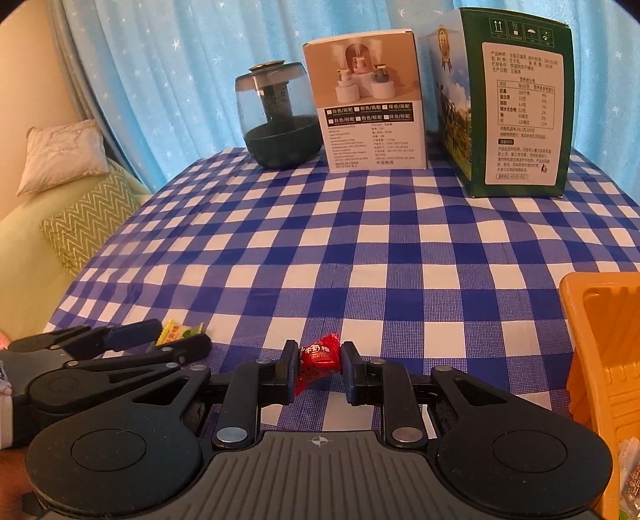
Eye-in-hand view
(1) How far does the camera sit from the spot at pixel (215, 352) (cm)?
Solution: About 21.6 centimetres.
(2) Based on this photo, what's the distance between the spot at pixel (112, 164) and the spot at pixel (215, 352) (cm)?
Solution: 129.1 centimetres
(3) From the camera's point of view, which is nearer: the spot at pixel (283, 222) or the spot at pixel (167, 362)?
Solution: The closer one is the spot at pixel (167, 362).
